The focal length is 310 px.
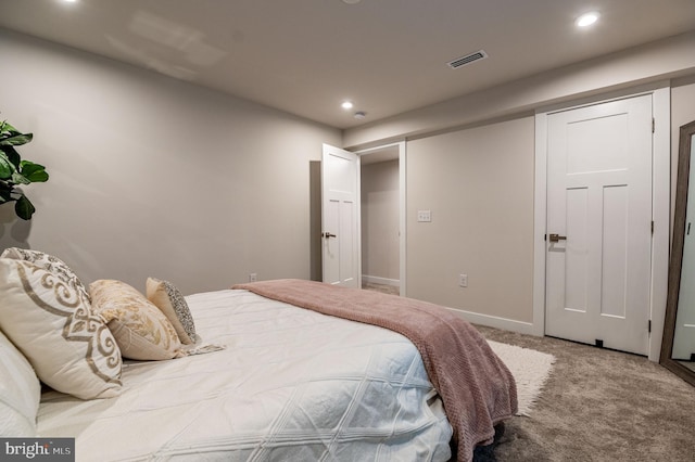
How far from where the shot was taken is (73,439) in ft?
2.29

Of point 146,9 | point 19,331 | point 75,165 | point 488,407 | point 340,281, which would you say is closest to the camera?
point 19,331

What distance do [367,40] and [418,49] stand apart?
43 cm

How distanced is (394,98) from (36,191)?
3.25 metres

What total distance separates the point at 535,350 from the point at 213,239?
321 cm

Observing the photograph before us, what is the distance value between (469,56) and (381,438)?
280cm

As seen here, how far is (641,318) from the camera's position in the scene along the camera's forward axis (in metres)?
2.51

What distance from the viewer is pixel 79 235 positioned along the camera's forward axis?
7.91 feet

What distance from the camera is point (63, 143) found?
2.35m

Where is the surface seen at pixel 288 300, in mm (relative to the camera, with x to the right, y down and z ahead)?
(-359, 425, 1855)

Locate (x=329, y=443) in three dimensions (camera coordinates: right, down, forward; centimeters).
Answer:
(-5, 63, 91)

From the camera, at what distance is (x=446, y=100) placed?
135 inches

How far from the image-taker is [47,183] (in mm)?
2275

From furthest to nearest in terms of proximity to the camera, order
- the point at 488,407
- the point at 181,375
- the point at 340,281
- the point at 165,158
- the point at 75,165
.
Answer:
1. the point at 340,281
2. the point at 165,158
3. the point at 75,165
4. the point at 488,407
5. the point at 181,375

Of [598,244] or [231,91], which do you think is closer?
[598,244]

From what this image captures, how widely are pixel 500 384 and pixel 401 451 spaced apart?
2.20 feet

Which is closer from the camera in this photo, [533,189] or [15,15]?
[15,15]

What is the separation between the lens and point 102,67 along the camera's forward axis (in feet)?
8.25

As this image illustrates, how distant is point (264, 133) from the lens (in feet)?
11.8

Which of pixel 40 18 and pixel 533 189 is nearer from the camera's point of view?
pixel 40 18

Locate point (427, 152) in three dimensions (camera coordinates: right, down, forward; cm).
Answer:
(99, -97, 379)

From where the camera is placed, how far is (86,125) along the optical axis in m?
2.45

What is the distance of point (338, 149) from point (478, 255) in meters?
2.22
